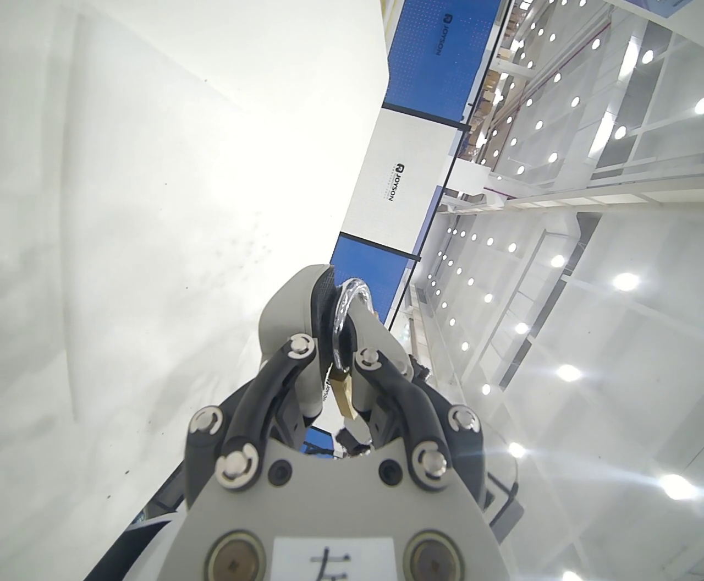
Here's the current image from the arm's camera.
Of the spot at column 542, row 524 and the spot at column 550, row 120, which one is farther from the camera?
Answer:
spot at column 550, row 120
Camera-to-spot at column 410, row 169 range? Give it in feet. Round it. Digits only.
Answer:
10
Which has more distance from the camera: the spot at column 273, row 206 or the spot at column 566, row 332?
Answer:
spot at column 566, row 332
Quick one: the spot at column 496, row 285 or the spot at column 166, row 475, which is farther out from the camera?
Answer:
spot at column 496, row 285
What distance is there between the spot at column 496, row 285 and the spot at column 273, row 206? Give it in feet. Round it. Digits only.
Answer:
37
